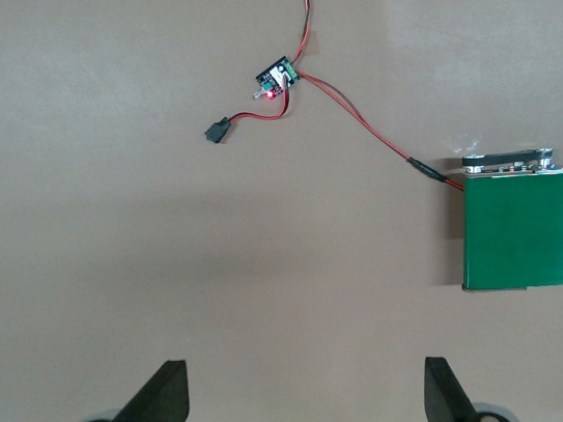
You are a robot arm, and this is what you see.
Operator: Ignoring left-right and up-down, how far ahead of the fingers along the gripper's axis is the small circuit board located at column 281, row 72? Give it in centimeters. Format: JSON
Robot: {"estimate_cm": 38}
Operator: I'm the arm. In my wrist camera, how far is the small circuit board located at column 281, row 72 above or below where I'm pointing? Give it in centimeters. Format: JSON Use signs: + is down.
Robot: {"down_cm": -22}
Operator: teleop check: sideways distance from claw to the small circuit board located at column 281, row 72? Give it in centimeters. Format: JSON Positive means right.
Robot: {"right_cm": -6}
